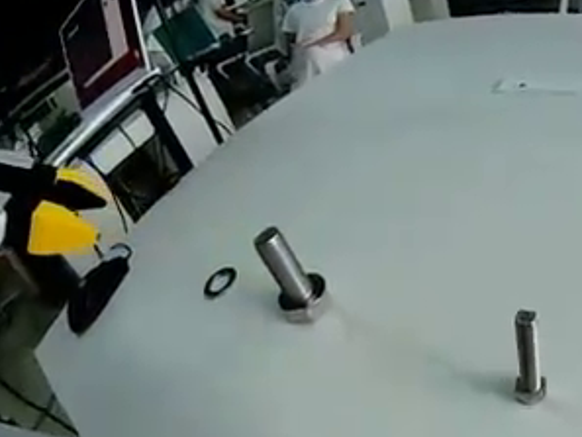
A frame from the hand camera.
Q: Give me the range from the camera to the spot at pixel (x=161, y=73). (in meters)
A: 0.684 m
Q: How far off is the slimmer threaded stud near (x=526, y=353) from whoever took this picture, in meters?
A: 0.144 m
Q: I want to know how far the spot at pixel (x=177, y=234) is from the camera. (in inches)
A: 20.4 in
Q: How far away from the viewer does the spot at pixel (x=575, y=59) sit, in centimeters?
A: 49.5 cm
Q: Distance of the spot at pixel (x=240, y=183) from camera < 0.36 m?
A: nope
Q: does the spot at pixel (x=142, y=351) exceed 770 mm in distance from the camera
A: nope
